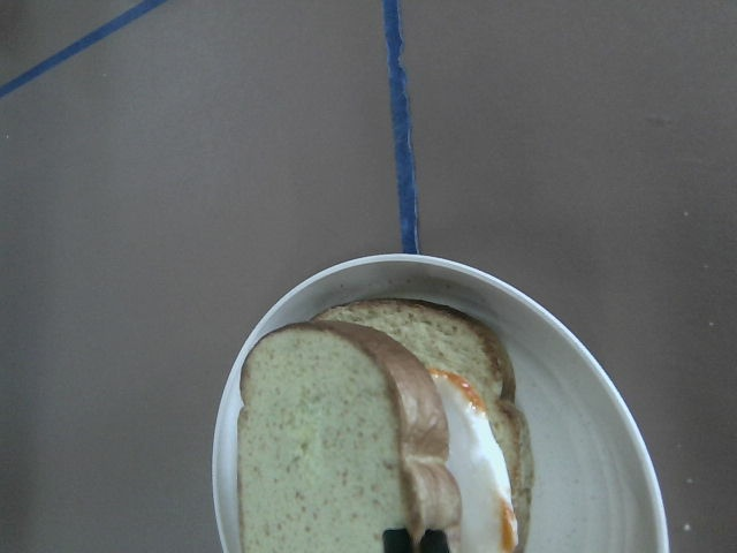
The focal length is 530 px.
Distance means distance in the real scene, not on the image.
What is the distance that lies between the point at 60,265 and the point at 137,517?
0.194 m

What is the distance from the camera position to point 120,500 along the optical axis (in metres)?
0.349

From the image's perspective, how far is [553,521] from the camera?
0.206 meters

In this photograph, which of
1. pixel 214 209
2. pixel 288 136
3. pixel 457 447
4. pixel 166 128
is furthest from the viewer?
pixel 166 128

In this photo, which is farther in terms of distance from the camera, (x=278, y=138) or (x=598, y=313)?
(x=278, y=138)

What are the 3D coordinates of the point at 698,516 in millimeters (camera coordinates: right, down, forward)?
(117, 86, 188)

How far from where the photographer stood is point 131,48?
37.6 cm

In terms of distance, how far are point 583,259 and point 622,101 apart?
6.4 centimetres

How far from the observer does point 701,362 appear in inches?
7.56

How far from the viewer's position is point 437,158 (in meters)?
0.250

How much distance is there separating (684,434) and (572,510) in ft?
0.163

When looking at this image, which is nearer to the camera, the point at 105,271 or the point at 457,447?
the point at 457,447

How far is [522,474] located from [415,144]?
15.3 centimetres

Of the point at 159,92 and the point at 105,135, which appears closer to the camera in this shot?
the point at 159,92

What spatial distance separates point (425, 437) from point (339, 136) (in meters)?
0.177

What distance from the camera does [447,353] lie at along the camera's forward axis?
20.9 cm

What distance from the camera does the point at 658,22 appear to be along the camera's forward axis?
0.207 m

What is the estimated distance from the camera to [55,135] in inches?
16.44

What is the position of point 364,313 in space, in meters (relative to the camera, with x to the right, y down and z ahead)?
(-0.002, 0.017, 0.226)

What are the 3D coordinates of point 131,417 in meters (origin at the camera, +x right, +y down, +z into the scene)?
(-0.156, 0.094, 0.348)

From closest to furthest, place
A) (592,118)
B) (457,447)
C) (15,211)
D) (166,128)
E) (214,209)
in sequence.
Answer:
(457,447) < (592,118) < (214,209) < (166,128) < (15,211)

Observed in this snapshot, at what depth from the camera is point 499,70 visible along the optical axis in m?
0.238

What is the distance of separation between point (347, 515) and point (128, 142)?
31.3cm
